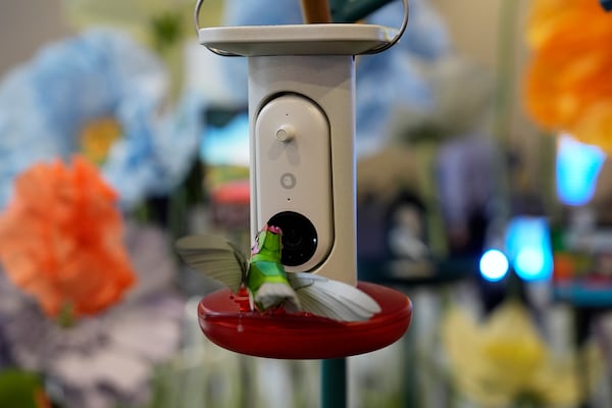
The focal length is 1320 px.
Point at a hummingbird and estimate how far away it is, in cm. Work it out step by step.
Position in the image: (273, 277)
Endpoints: (177, 243), (373, 314)
Span in the image = √((373 − 177)² + (314 − 243)²) = 208 px
True span ≈ 15.7 cm
Depth = focal length × true span / span in the image = 1320 × 15.7 / 208 = 99.6 cm
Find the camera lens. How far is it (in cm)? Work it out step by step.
Position in the image: (295, 238)
Endpoints: (288, 211), (303, 262)
Span in the image = √((303 − 288)² + (262 − 211)²) = 53 px
True span ≈ 4.4 cm
Depth = focal length × true span / span in the image = 1320 × 4.4 / 53 = 109.6 cm
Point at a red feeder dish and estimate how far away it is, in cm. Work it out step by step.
Position in the image: (302, 328)
Endpoints: (202, 328), (408, 324)
Span in the image = √((408 − 202)² + (328 − 324)²) = 206 px
True span ≈ 15.7 cm
Depth = focal length × true span / span in the image = 1320 × 15.7 / 206 = 100.6 cm
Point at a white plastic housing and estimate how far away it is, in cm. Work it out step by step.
Position in the image: (305, 129)
Endpoints: (289, 27), (325, 275)
Span in the image = √((325 − 289)² + (275 − 27)²) = 251 px
True span ≈ 20.6 cm
Depth = focal length × true span / span in the image = 1320 × 20.6 / 251 = 108.3 cm
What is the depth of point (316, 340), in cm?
98.7
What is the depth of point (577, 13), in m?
1.35
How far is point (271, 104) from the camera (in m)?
1.08
